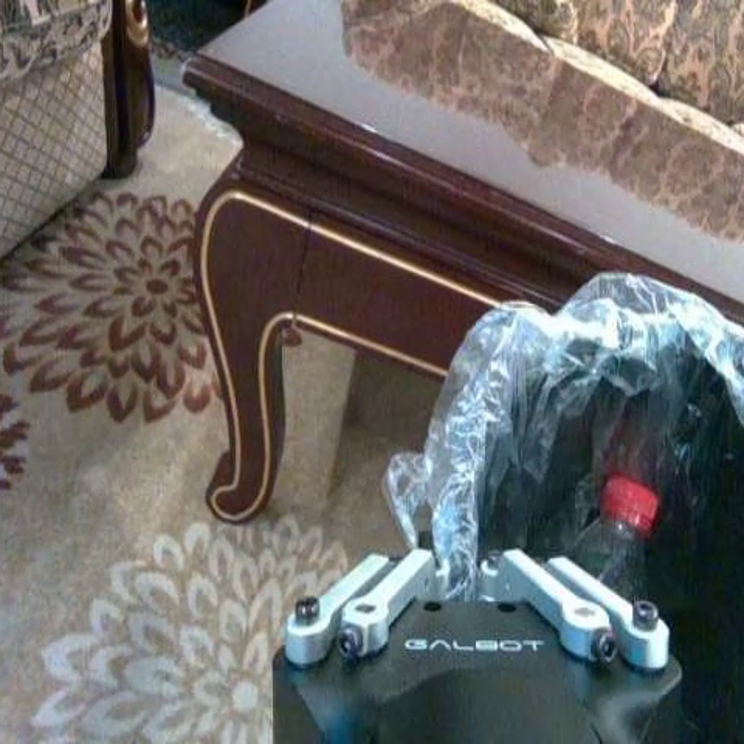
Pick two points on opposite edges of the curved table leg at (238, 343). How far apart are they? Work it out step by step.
True span ≈ 39.3 cm
Opposite edges: (218, 516), (256, 198)
Span in the image = √((256 - 218)² + (516 - 198)²) = 320 px
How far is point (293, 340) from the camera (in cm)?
105.2
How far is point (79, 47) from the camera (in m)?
0.83
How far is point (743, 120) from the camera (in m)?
2.07
